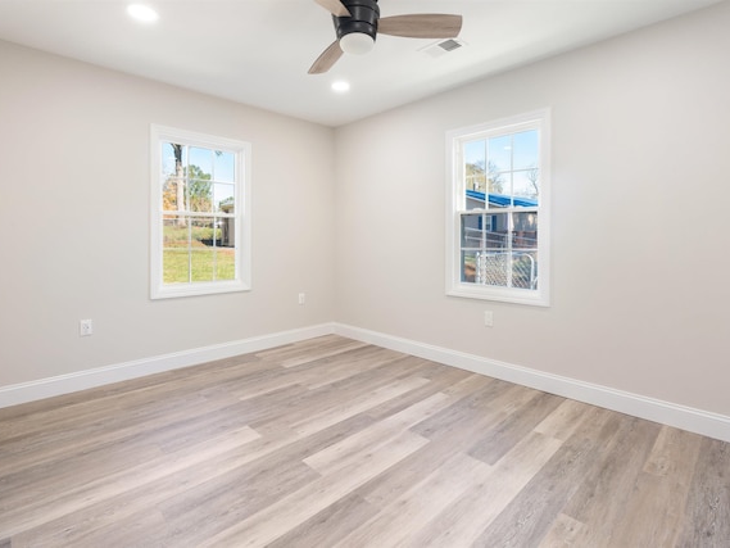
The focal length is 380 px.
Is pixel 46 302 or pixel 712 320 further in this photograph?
pixel 46 302

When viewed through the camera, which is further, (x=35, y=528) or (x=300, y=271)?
(x=300, y=271)

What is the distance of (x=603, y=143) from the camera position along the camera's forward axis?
280 centimetres

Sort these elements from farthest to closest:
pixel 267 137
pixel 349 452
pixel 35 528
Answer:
pixel 267 137
pixel 349 452
pixel 35 528

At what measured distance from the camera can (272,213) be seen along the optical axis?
4494 mm

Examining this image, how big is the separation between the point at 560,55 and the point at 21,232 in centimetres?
438

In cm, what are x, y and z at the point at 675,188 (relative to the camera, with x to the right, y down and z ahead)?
(206, -57, 250)

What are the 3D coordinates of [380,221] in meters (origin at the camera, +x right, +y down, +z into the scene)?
(0.18, -0.62, 4.52)

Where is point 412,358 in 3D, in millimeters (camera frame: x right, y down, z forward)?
(507, 902, 4063)

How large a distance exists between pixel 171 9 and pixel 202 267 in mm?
2337

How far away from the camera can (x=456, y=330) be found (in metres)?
3.79

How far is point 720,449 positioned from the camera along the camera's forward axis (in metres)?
2.26

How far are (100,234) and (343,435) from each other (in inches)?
105

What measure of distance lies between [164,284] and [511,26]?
366cm

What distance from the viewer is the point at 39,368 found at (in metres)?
3.05

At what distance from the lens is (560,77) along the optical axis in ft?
9.82

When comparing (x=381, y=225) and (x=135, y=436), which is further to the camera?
(x=381, y=225)

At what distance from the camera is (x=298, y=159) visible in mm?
4713

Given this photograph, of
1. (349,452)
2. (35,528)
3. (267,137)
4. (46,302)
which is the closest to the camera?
(35,528)

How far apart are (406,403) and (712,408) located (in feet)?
6.52

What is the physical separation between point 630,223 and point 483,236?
1.22 m

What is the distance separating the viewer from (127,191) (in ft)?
11.3

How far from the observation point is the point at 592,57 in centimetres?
282
